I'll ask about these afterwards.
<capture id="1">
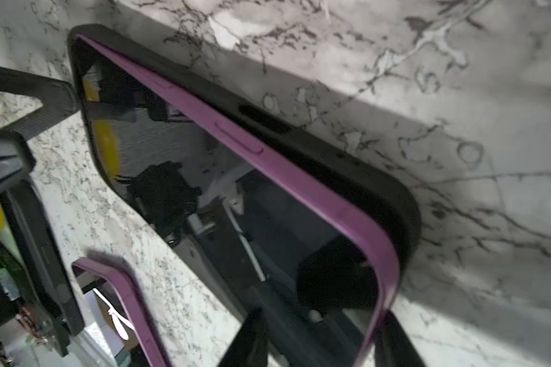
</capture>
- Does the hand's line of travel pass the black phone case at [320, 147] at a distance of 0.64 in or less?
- No.
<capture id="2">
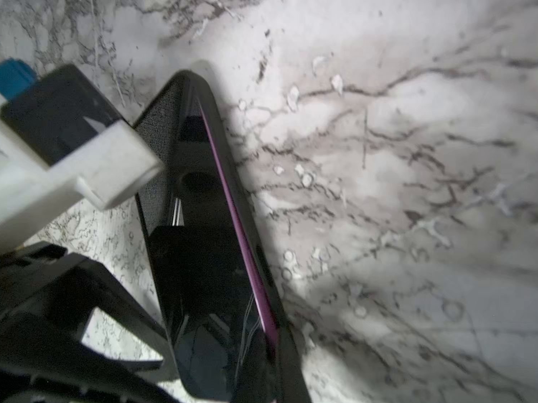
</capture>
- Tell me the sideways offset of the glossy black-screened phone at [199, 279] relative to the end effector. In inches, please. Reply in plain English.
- Should be 1.4 in to the left.
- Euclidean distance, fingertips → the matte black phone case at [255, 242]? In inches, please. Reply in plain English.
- The matte black phone case at [255, 242] is 1.5 in away.
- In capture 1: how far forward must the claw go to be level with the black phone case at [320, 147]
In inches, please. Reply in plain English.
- 1.0 in.
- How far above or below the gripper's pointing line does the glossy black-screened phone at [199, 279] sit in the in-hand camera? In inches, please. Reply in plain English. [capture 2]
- Moving 0.1 in up aligns it.
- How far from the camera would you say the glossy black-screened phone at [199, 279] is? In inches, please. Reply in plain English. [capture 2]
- Approximately 4.8 in.
